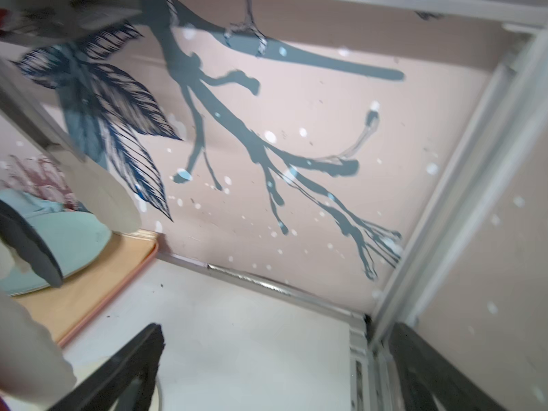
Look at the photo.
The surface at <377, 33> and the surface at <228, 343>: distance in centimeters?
41.6
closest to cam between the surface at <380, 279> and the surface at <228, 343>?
surface at <228, 343>
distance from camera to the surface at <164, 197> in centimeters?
46.4
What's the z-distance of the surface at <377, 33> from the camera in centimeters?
25.5
